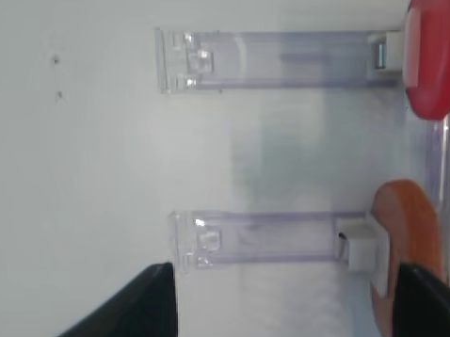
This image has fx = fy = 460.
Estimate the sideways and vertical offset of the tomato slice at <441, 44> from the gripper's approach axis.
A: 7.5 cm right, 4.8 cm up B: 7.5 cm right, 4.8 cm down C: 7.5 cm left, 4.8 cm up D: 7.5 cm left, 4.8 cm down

A: 7.5 cm right, 4.8 cm up

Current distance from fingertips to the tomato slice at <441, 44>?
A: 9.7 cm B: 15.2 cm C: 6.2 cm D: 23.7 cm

B: 15.2 cm

